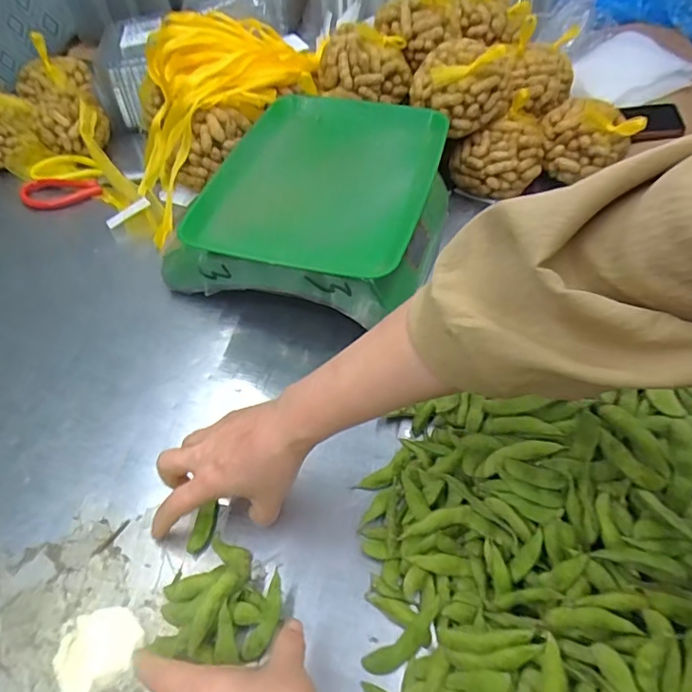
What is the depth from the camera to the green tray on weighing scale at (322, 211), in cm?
62.5
